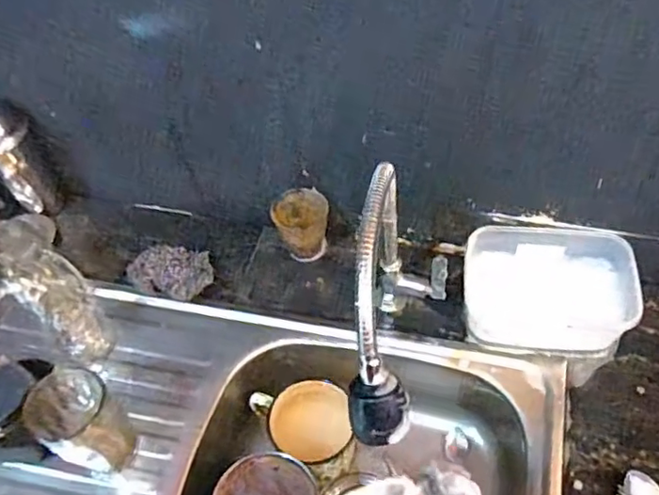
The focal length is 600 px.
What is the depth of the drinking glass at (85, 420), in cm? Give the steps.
Edges: (38, 381), (125, 467)
Real span ≈ 13.2 cm
Apparent span = √((125 - 38)² + (467 - 381)²) = 122 px
Depth = focal length × real span / apparent span = 600 × 13.2 / 122 = 64.9 cm
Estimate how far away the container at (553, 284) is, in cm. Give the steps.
Edges: (463, 294), (642, 294)
Real span ≈ 22.0 cm
Apparent span = 642 - 463 = 179 px
Depth = focal length × real span / apparent span = 600 × 22.0 / 179 = 73.7 cm
